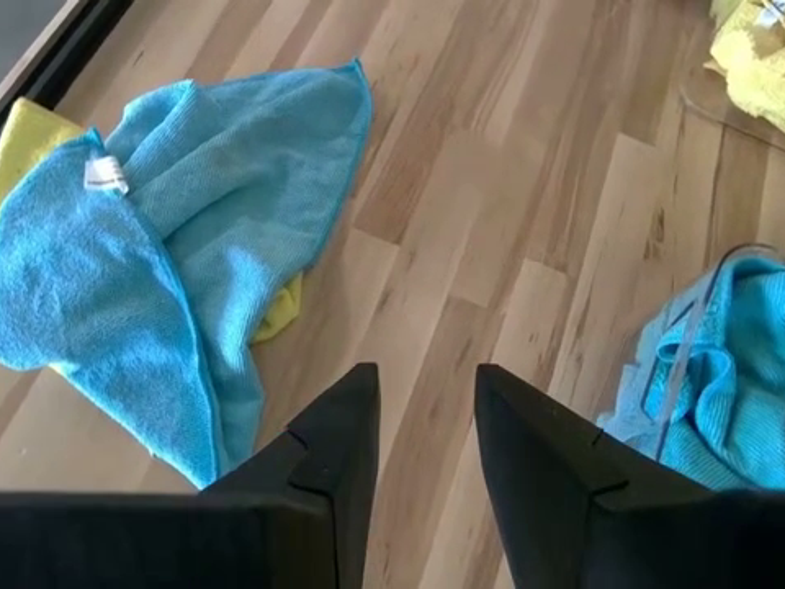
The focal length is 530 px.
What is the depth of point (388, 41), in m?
0.443
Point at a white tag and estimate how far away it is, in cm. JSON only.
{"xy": [103, 170], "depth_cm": 31.9}
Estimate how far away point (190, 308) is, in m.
0.321
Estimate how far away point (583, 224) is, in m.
0.410
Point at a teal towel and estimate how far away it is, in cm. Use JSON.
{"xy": [136, 277], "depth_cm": 31.1}
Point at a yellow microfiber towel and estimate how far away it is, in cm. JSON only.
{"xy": [38, 130], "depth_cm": 34.7}
